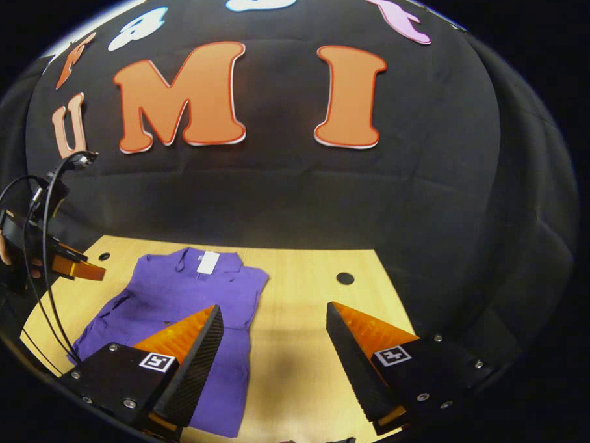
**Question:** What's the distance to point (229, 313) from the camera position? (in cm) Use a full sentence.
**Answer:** The distance between the camera and point (229, 313) comes out to 41.3 centimetres.

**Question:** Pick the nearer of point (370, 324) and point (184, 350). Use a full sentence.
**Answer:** Of the two, point (370, 324) and point (184, 350), the one nearest the camera is point (184, 350).

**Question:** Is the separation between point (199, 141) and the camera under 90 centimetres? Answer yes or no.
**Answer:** yes

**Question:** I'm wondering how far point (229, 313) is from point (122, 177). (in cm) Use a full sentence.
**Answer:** A string stretched from point (122, 177) to point (229, 313) would measure 54.2 centimetres.

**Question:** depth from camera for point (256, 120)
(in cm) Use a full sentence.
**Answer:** Point (256, 120) lies at roughly 41.7 centimetres from the camera.

